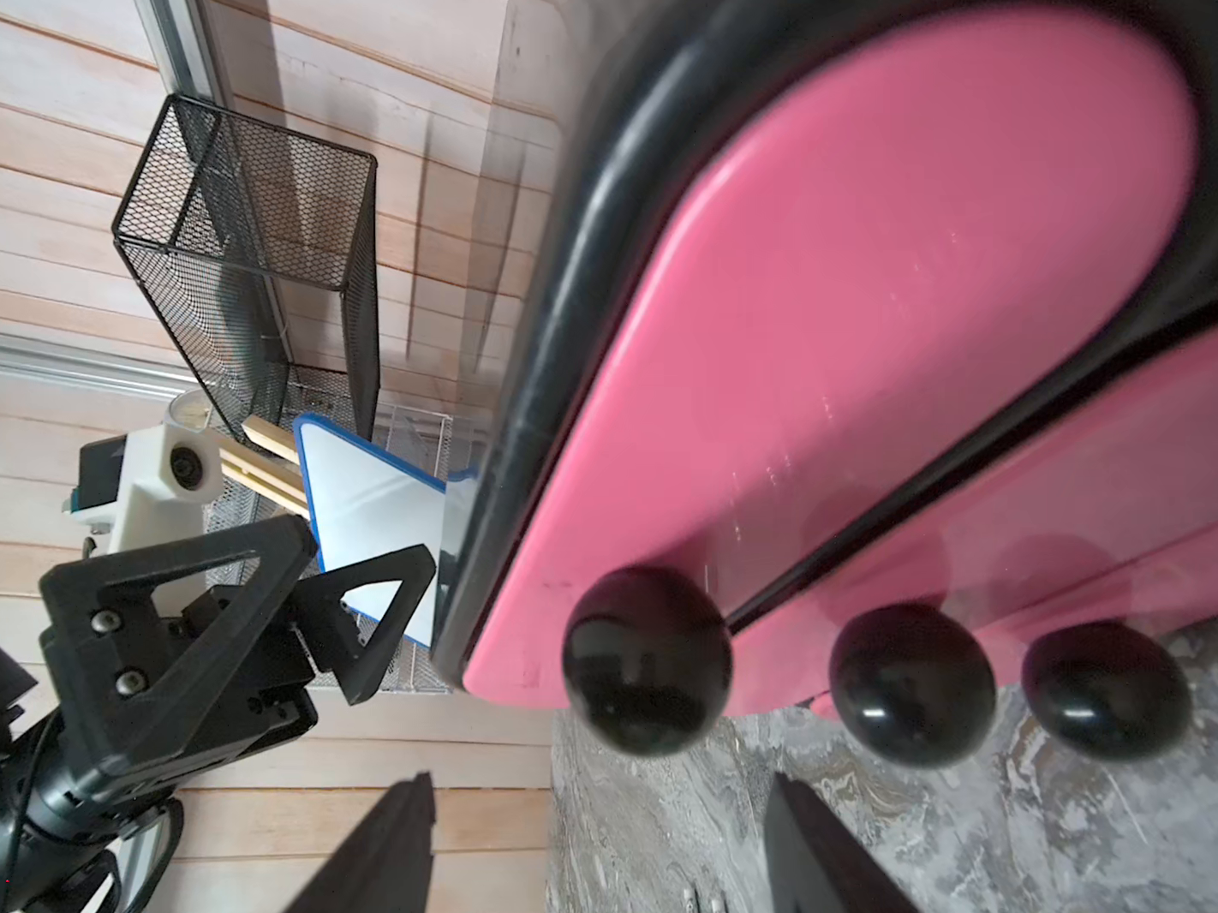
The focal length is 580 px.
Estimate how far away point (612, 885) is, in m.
0.488
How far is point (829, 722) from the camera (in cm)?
27.2
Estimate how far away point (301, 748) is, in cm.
67.8
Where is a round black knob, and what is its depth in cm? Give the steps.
Position in the image: (645, 648)
Opposite edges: (563, 662), (731, 662)
Size in pixels = 731 - 563 = 168 px
True size ≈ 2.7 cm
Distance from the camera = focal length × true size / size in pixels = 580 × 2.7 / 168 = 9.3 cm
